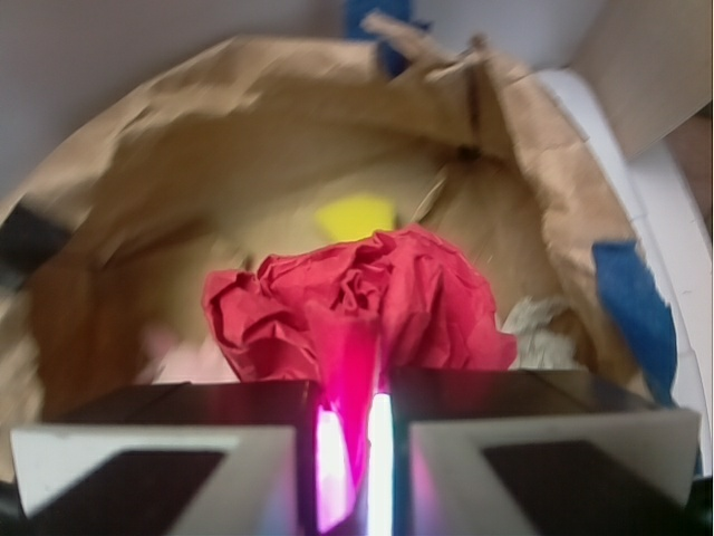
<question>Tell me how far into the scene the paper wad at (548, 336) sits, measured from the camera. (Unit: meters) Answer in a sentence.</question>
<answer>The estimated depth of the paper wad at (548, 336) from the camera is 0.166 m.</answer>
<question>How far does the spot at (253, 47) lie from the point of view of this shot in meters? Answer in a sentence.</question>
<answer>The spot at (253, 47) has a depth from the camera of 0.134 m.</answer>
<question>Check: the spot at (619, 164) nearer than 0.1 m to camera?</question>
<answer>No.</answer>
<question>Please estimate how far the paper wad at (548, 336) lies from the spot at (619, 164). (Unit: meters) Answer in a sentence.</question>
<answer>The distance of the paper wad at (548, 336) from the spot at (619, 164) is about 0.125 m.</answer>
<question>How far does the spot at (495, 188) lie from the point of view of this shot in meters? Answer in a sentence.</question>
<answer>The range from the camera to the spot at (495, 188) is 0.197 m.</answer>
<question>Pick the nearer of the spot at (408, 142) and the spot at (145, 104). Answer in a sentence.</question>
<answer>Comparing the spot at (408, 142) with the spot at (145, 104), the nearer to the camera is the spot at (145, 104).</answer>
